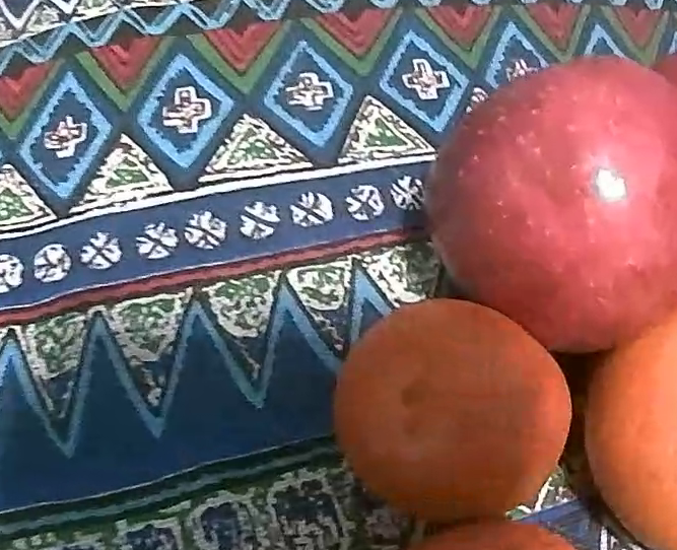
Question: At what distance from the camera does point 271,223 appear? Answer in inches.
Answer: 6.5 inches

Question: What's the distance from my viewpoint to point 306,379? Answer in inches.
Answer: 5.8 inches

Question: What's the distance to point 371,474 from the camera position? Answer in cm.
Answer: 11.2 centimetres

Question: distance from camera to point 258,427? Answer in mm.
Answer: 140 millimetres

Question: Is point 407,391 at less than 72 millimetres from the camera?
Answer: no

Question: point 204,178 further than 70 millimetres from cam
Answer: yes

